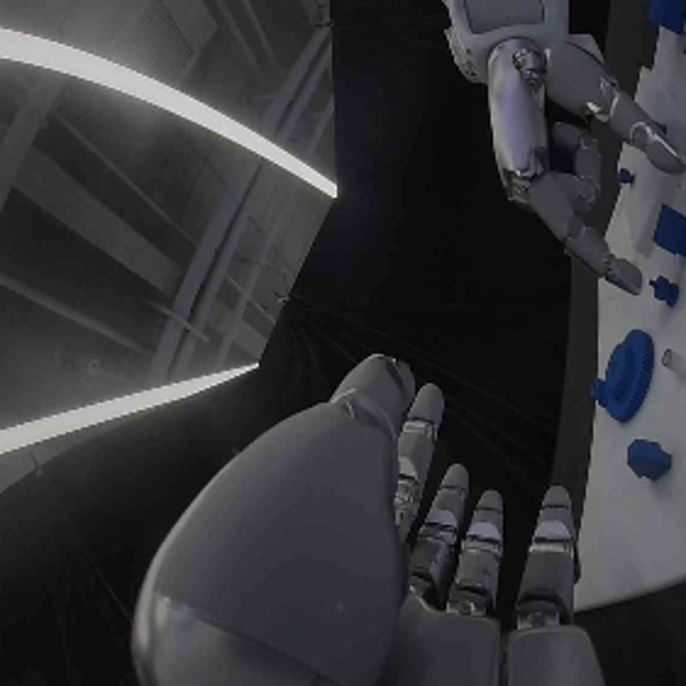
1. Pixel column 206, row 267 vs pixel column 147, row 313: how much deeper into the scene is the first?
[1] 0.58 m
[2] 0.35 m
[2]
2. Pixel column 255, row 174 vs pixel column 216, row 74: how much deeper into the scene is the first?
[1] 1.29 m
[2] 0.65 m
[2]
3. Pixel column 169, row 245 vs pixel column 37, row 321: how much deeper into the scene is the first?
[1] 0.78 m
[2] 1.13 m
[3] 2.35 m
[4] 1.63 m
[1]
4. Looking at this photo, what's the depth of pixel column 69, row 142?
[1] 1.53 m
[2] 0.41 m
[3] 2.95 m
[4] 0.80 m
[1]
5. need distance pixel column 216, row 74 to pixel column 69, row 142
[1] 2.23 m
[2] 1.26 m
[2]
